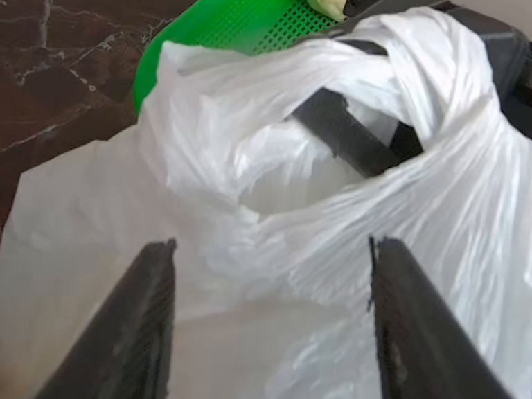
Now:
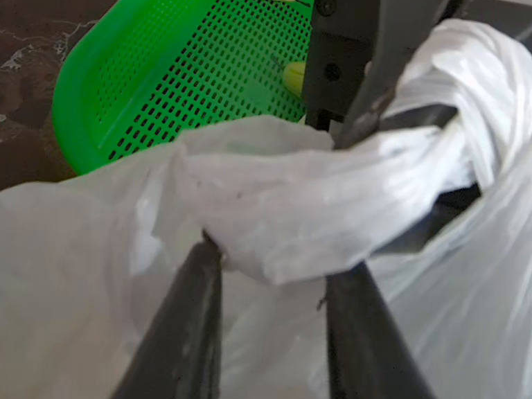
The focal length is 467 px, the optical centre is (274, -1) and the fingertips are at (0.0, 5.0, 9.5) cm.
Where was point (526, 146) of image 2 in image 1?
[471, 110]
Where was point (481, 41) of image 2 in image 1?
[436, 23]
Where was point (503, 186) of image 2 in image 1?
[454, 138]
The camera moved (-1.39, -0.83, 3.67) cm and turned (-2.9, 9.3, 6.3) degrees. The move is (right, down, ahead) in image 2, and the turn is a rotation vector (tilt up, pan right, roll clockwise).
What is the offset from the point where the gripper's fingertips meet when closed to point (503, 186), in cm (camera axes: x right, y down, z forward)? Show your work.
Same point in image 1: (454, 138)
Lens distortion: small
Corrected for the turn = (454, 138) rotated by (2.9, -9.3, -6.3) degrees = (382, 91)
Parallax in x = 382 − 503 = -121 px
Pixels from centre = 382 − 274 = 108 px
Depth = (focal length × move right − pixels from centre × move ahead) / parallax = (467 × (-1.39) − 108 × 3.67) / (-121) = (-649.13 − 396.36) / (-121) = -1045.49 / (-121) = 8.6 cm
Right of the camera ≈ 4.2 cm
Down from the camera ≈ 3.2 cm
From the fingertips = (right, down, depth) − fingertips = (4.2, 3.2, 8.6) − (0.0, 5.0, 9.5) = (4.2, -1.8, -0.9) cm
Would the fingertips close on that exact spot? no
